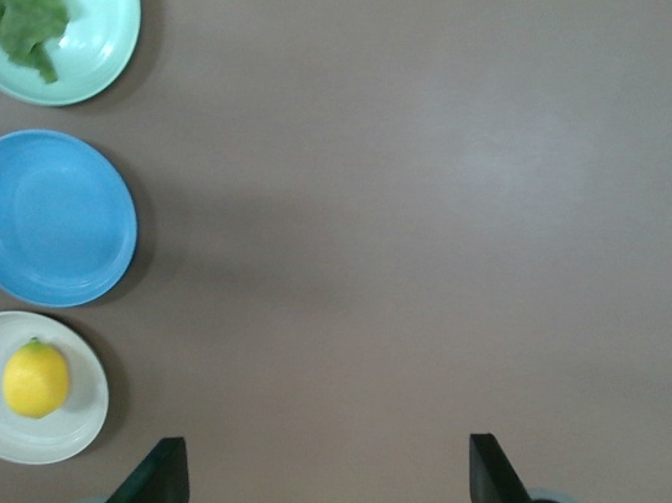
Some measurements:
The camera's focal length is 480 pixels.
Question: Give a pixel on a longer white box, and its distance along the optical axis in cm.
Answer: No longer white box in view, so I can't say.

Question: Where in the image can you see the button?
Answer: I don't see any button in this image.

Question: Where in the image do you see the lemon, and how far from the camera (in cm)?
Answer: (x=35, y=377), 54.7 cm

